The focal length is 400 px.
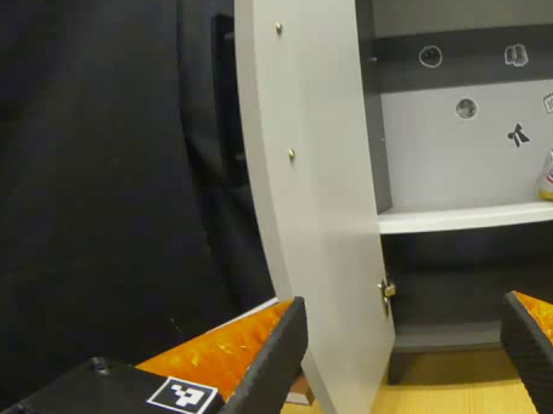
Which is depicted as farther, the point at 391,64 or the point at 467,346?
the point at 391,64

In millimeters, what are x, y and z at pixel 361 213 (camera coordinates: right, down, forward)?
(89, 8, 403)

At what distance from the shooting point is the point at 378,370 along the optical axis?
1.359 ft

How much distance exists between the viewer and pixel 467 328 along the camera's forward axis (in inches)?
18.51

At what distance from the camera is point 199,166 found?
1.062 metres

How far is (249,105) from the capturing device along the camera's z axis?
223 mm

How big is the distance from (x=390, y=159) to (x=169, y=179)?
1.890 ft

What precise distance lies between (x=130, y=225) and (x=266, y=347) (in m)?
0.881

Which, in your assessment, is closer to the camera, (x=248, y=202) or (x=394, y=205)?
(x=394, y=205)

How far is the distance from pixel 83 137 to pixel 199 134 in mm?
335

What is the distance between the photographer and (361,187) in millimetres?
406

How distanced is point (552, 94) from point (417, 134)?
0.901 feet

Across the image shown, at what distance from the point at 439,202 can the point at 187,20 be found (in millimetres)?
845

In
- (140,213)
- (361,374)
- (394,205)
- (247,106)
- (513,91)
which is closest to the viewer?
(247,106)

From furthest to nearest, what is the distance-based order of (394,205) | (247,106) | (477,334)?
(394,205)
(477,334)
(247,106)

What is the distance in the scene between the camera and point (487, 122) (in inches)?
23.87

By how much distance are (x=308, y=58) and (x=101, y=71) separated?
2.396ft

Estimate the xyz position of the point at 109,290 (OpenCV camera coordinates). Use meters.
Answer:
(-0.427, 0.246, 0.888)

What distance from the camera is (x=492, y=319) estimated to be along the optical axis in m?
0.468

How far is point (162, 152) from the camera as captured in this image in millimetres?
968

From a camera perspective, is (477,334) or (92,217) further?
(92,217)

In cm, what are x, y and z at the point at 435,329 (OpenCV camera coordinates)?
(20.3, 20.3, 48.8)

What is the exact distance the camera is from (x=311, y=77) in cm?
29.3
